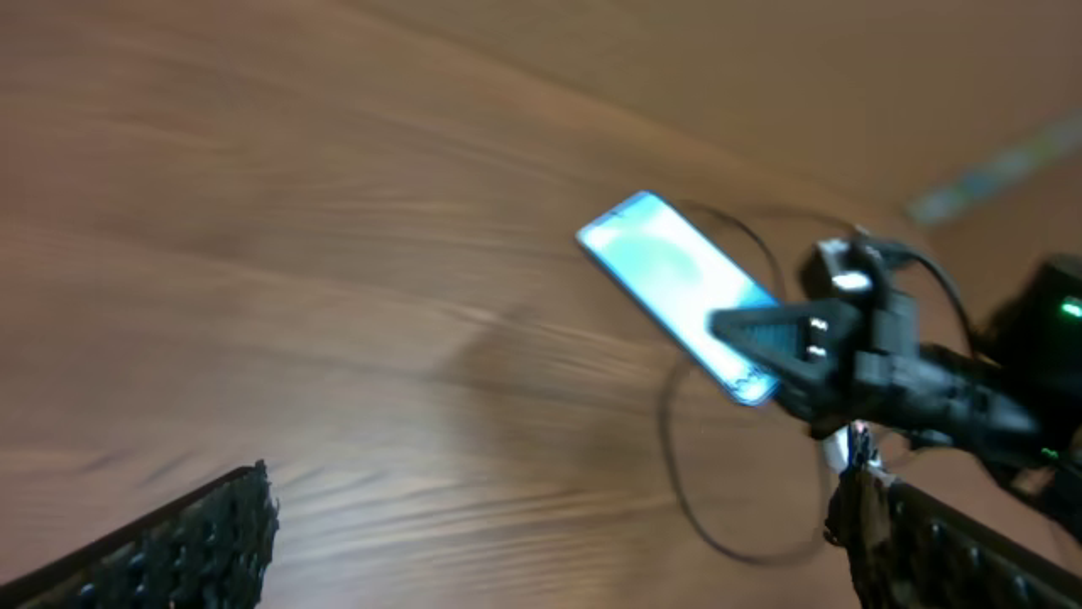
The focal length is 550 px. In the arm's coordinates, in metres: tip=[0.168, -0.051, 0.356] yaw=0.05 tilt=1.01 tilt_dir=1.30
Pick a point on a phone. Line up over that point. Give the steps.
Phone: at (660, 256)
Spot straight below the gripper: (304, 566)
Gap right in the picture ~ 0.167 m
Gap up in the picture ~ 0.187 m
Picture right, in the arm's axes = (cos(yaw), sin(yaw)) = (cos(0.05), sin(0.05)) = (0.999, 0.050)
Picture up, in the arm's axes = (-sin(yaw), cos(yaw)) = (-0.050, 0.999)
Move = gap right * picture right + gap up * picture up = 0.167 * (0.999, 0.050) + 0.187 * (-0.050, 0.999) = (0.157, 0.195) m
Goal = tip + move = (0.168, -0.051) + (0.157, 0.195) = (0.325, 0.144) m
Length of the move = sqrt(0.157**2 + 0.195**2) = 0.250 m
Lined up already (within 0.02 m)? 0.250 >= 0.02, so no
